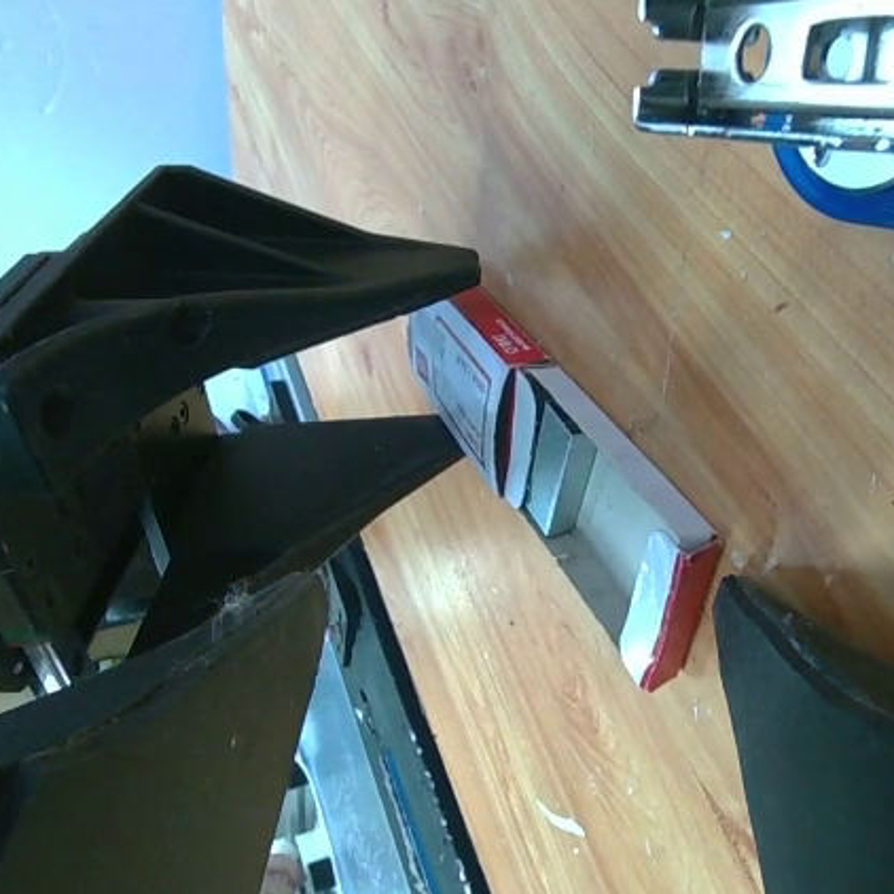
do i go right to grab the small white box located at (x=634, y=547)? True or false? True.
